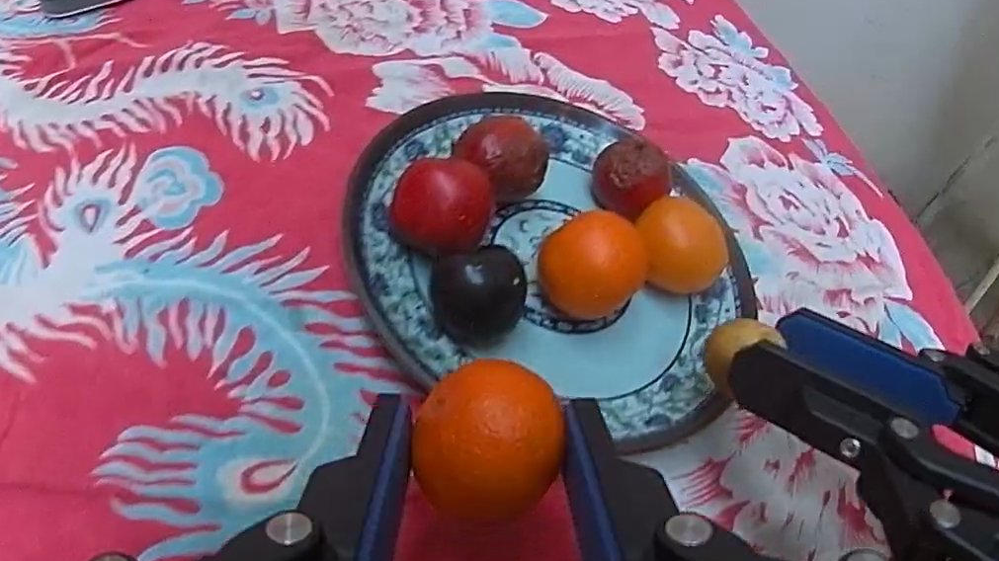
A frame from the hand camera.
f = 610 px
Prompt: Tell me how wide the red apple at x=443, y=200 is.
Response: 2.9cm

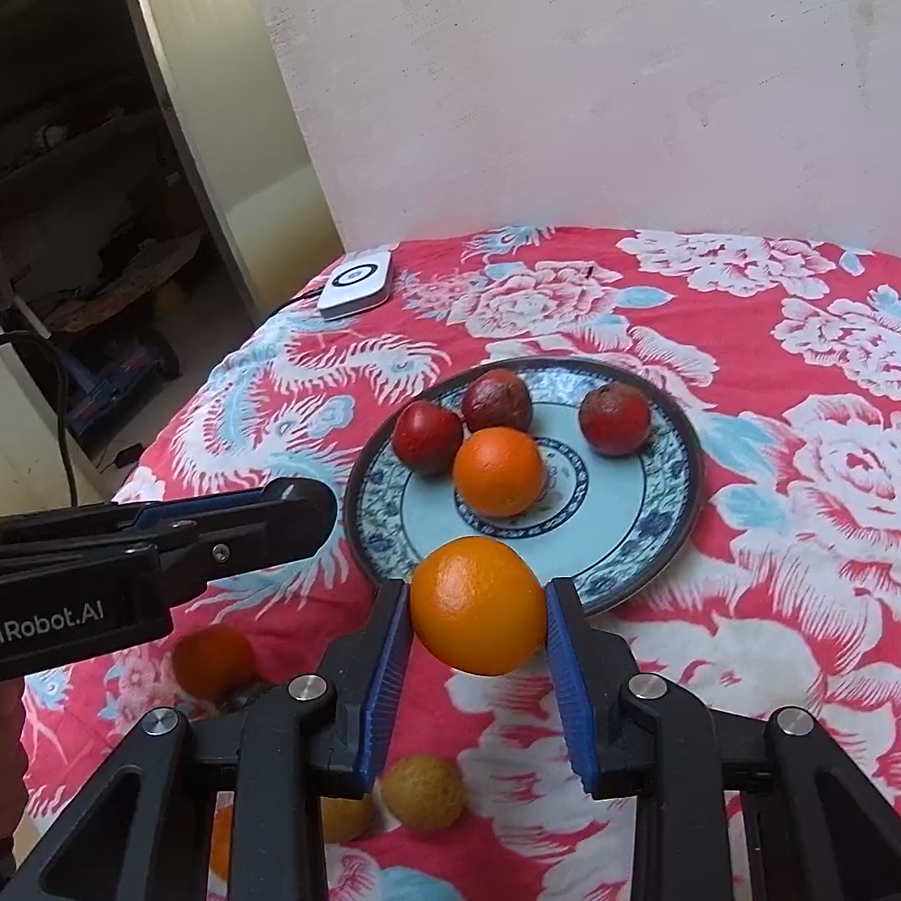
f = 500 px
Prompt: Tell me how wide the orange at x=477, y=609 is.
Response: 3.1cm

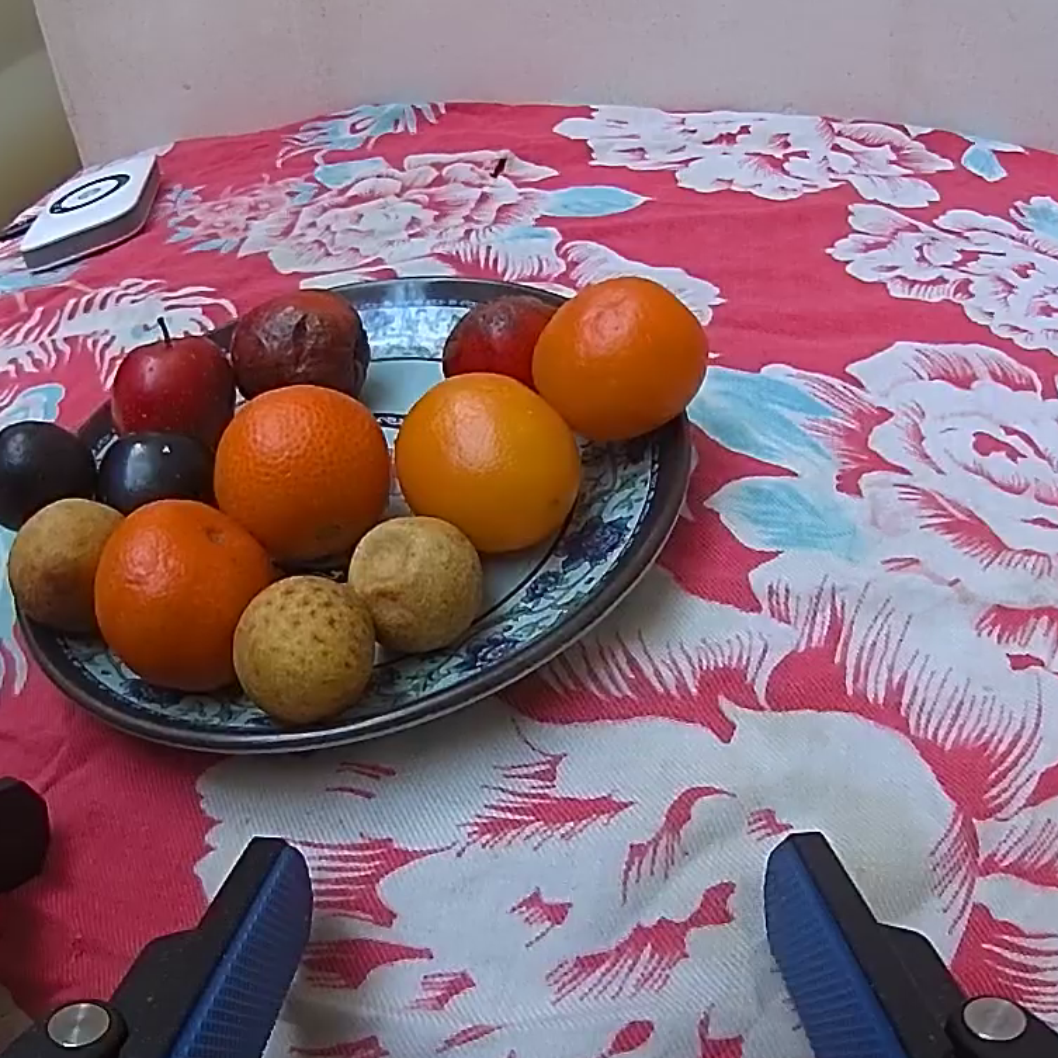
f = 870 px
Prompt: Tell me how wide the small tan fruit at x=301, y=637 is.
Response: 2.2cm

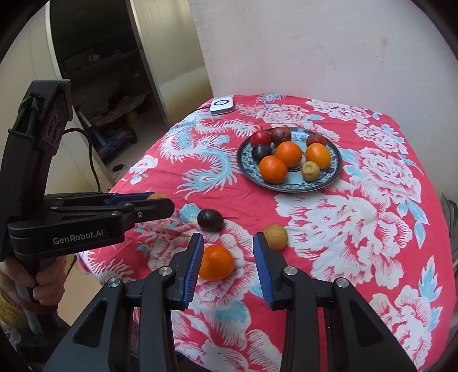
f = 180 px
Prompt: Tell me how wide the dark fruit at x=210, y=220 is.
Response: 2.7cm

